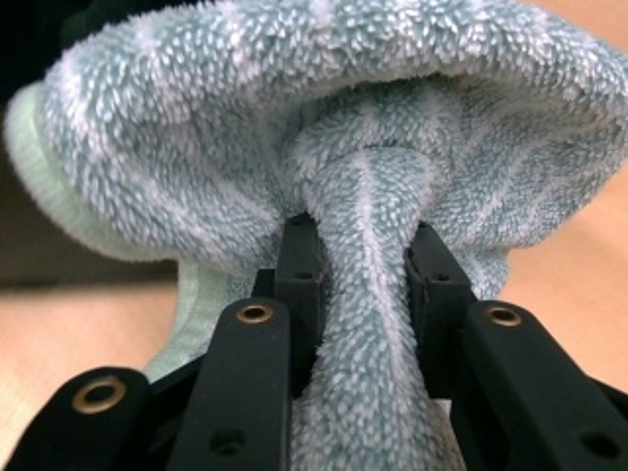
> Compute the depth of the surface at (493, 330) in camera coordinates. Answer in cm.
7 cm.
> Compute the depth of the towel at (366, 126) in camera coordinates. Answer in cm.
10 cm.
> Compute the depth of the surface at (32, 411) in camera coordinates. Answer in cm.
12 cm.
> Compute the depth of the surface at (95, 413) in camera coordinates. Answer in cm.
6 cm.
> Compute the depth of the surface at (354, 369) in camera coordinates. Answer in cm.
8 cm.
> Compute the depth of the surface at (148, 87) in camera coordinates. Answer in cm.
8 cm.
